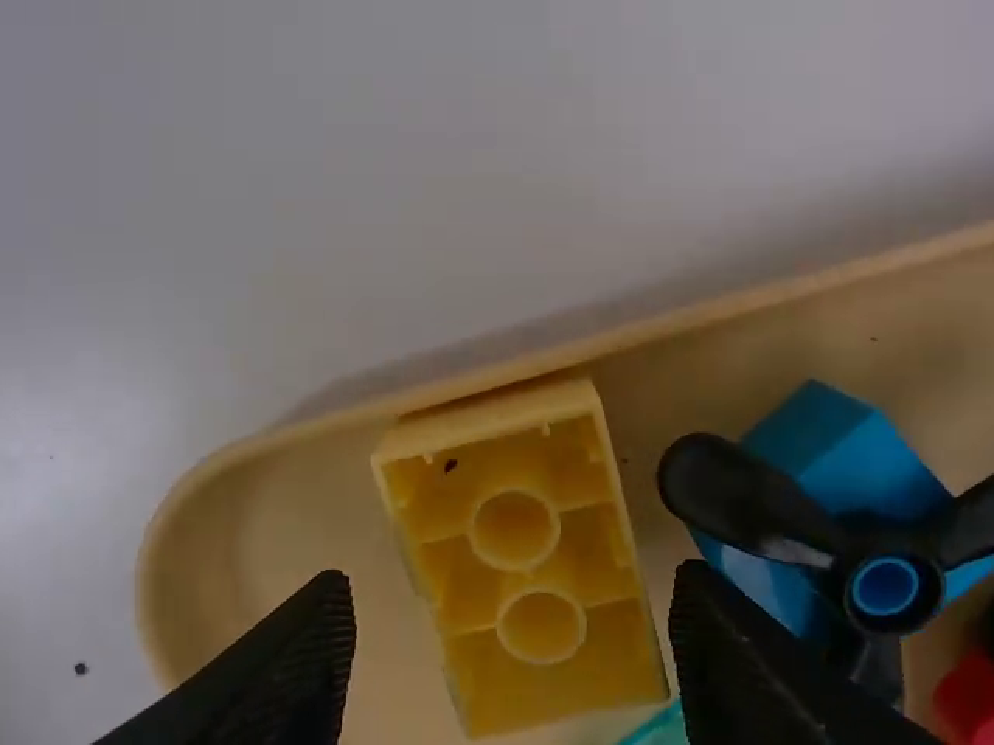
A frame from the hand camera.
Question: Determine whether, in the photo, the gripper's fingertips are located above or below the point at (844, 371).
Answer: In the photo, the gripper's fingertips are below the point at (844, 371).

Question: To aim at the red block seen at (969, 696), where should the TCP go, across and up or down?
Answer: Roughly 8 cm right and 3 cm down.

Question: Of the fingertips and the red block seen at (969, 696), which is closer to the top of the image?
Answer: The fingertips are nearer the top of the image than the red block seen at (969, 696).

